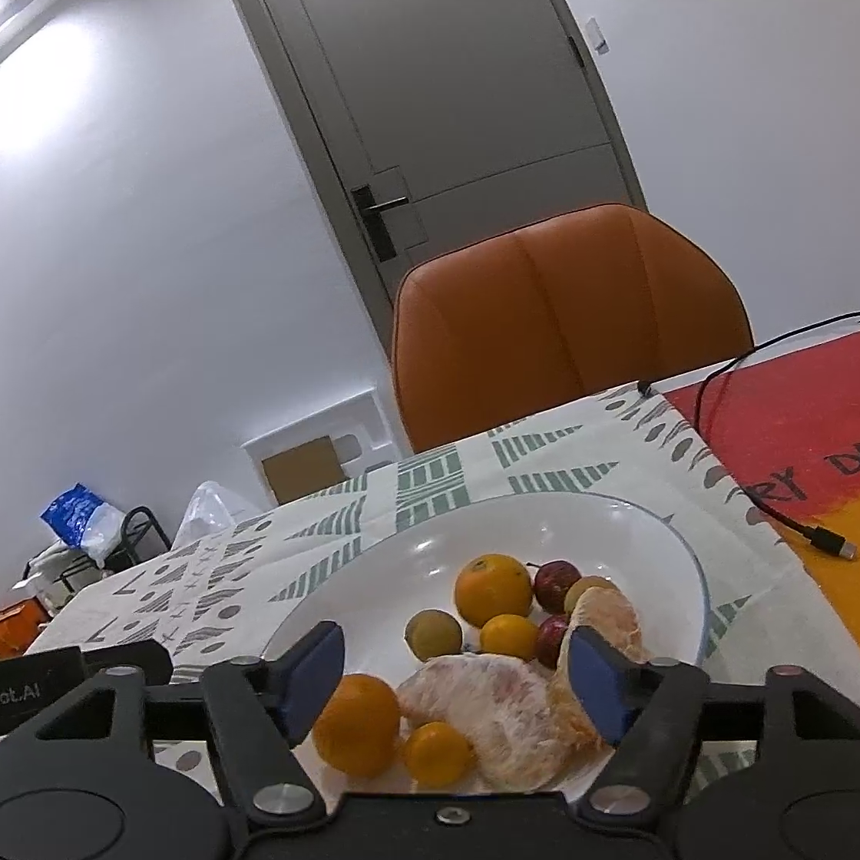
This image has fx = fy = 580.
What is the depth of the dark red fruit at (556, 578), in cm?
27.3
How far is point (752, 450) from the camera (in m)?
0.348
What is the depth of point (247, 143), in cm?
138.5
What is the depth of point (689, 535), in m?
0.280
